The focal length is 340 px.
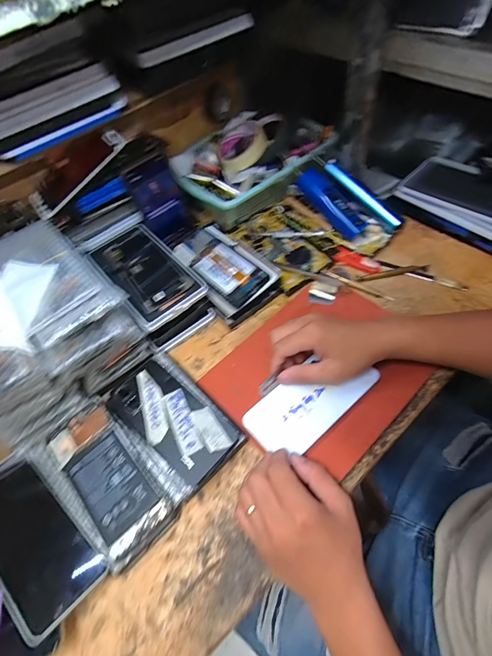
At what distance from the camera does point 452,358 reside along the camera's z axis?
0.378 m

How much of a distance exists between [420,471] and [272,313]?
32.1 cm

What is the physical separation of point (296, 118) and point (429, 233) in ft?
1.012

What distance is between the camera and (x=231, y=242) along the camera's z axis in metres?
0.528

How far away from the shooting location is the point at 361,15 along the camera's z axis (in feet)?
1.292

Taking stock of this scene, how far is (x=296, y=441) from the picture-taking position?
0.377 metres

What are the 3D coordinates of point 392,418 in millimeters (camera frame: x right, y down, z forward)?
(164, 101, 386)

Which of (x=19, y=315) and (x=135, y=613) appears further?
(x=19, y=315)

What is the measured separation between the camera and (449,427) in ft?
1.737

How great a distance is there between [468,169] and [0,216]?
66.8cm

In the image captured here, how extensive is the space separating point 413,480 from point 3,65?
71.9cm

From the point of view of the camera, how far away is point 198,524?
0.355 metres

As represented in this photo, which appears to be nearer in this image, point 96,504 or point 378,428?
point 96,504

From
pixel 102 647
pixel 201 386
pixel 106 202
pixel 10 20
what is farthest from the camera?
pixel 106 202

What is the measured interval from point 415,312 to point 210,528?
360mm

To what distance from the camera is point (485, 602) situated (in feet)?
1.041

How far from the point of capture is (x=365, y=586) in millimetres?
286

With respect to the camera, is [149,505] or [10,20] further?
[149,505]

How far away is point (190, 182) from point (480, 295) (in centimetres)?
45.4

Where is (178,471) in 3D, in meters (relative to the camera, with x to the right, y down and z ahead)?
(-0.072, 0.152, 0.364)

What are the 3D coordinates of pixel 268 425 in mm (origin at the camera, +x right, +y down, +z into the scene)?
(25, 110, 387)

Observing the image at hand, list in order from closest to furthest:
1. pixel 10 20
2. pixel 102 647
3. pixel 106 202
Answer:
1. pixel 10 20
2. pixel 102 647
3. pixel 106 202

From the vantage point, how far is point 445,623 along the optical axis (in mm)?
355
